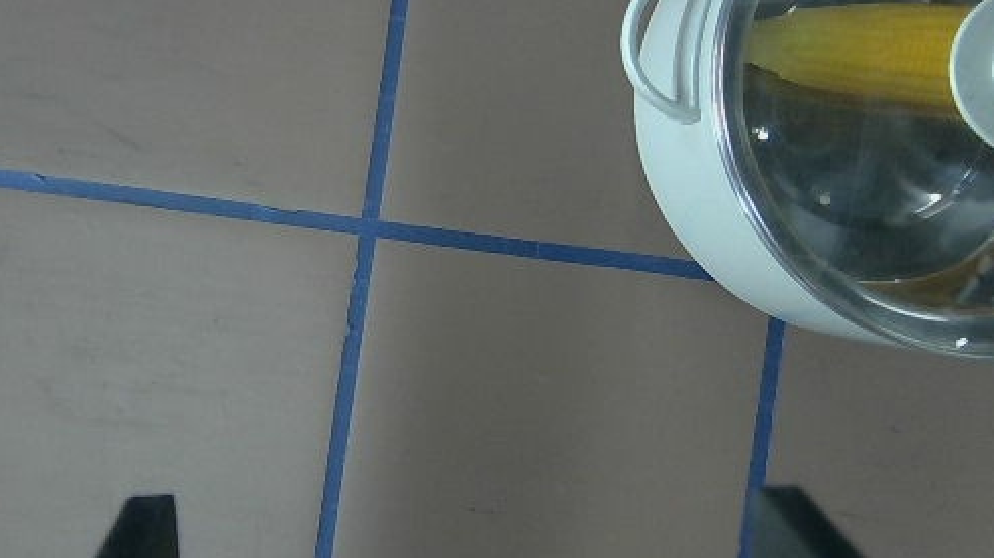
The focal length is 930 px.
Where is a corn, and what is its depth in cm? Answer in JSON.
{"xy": [883, 51], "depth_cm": 45.3}
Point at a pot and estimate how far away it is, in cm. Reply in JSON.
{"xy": [825, 67], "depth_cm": 46.3}
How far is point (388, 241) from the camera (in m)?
0.537
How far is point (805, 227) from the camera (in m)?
0.492
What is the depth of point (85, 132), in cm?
53.7
